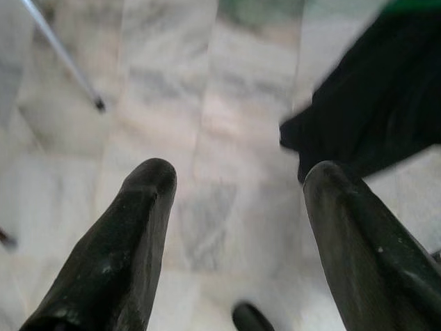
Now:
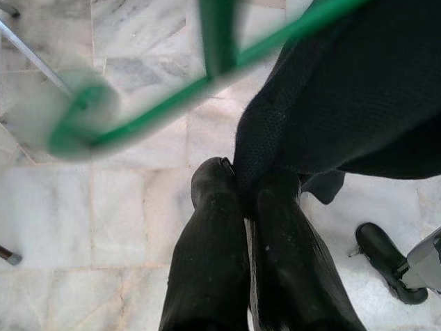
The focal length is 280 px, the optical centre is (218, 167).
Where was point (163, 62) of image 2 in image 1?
[182, 80]
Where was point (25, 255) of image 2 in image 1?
[21, 241]
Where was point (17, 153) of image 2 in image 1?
[30, 142]
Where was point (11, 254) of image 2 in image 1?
[8, 238]
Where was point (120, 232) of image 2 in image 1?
hidden
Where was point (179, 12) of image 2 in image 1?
[203, 38]
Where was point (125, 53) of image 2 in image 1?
[148, 65]
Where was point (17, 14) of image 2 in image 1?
[52, 14]
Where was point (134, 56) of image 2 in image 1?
[156, 69]
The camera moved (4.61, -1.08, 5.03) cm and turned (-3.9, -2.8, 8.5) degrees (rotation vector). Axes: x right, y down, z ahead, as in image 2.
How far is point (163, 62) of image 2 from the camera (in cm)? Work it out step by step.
Match in image 1: (182, 80)
Lens distortion: small
With the camera's turn undone = (182, 80) rotated by (3.9, 2.8, -8.5) degrees = (181, 65)
Shift in x = 181 - 163 = 18 px
Pixels from centre = 181 - 218 = -37 px
Depth = (focal length * move right - pixels from centre * move ahead) / shift = (280 * 4.61 - (-37) * 5.03) / 18 = (1290.8 - (-186.11)) / 18 = 1476.91 / 18 = 82.1 cm
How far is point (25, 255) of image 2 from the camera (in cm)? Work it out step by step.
Match in image 1: (21, 241)
Lens distortion: small
With the camera's turn undone = (21, 241) rotated by (3.9, 2.8, -8.5) degrees = (55, 245)
Shift in x = 55 - 25 = 30 px
Pixels from centre = 55 - 218 = -163 px
Depth = (focal length * move right - pixels from centre * move ahead) / shift = (280 * 4.61 - (-163) * 5.03) / 30 = (1290.8 - (-819.89)) / 30 = 2110.69 / 30 = 70.4 cm
